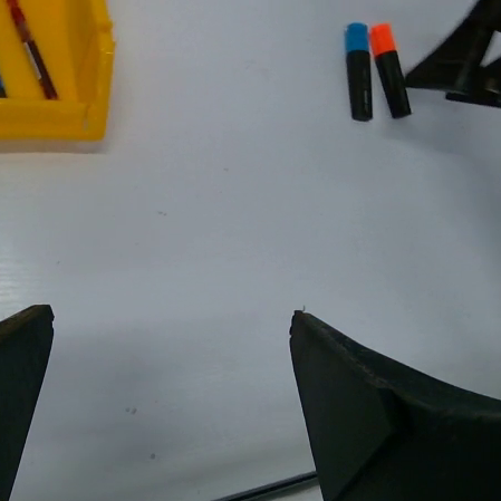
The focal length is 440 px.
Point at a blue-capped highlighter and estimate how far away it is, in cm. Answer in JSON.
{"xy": [356, 32], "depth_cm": 46.6}
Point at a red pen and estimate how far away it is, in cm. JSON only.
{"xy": [19, 18], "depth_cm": 33.3}
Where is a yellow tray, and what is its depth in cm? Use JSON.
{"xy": [70, 27], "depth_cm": 34.1}
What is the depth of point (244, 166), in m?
0.41
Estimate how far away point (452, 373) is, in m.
0.48
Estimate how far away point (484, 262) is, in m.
0.52
